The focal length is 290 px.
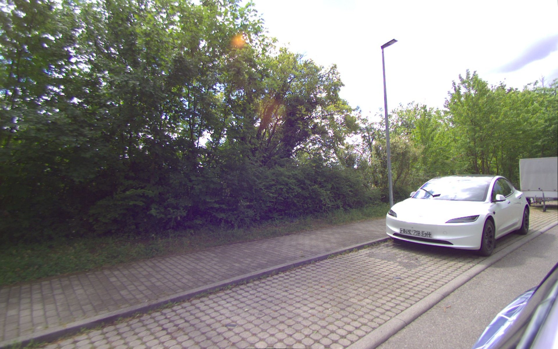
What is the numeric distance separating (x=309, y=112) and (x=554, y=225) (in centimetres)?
762

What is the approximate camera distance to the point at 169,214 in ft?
20.9

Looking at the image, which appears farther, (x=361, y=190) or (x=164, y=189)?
(x=361, y=190)

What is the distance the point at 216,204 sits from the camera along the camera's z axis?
22.3 feet

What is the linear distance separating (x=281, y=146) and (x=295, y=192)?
85.2 inches

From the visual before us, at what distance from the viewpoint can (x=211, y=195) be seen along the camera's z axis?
755cm

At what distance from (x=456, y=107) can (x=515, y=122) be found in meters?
3.45

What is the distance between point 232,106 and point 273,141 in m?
3.80

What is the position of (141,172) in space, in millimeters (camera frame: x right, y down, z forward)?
(-3030, 16, 6548)

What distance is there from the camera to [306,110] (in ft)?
32.4

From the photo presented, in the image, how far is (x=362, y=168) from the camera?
11.7 m

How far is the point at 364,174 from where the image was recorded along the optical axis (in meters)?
11.6

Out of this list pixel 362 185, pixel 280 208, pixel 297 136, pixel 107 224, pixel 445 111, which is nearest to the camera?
pixel 107 224

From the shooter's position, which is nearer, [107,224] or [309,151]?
[107,224]

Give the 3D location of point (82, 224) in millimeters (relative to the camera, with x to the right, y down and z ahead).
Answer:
(-4386, 1179, 6575)

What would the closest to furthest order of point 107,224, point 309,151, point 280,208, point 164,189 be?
point 107,224
point 164,189
point 280,208
point 309,151

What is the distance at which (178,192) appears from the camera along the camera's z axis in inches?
268

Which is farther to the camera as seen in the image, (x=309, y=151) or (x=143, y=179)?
(x=309, y=151)

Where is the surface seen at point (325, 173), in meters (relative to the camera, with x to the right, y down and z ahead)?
(1.61, 0.06, 9.16)

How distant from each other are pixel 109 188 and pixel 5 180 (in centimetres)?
235

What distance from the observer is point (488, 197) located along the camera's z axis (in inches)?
220

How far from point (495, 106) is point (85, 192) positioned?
829 inches

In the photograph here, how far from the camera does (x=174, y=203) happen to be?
20.6ft
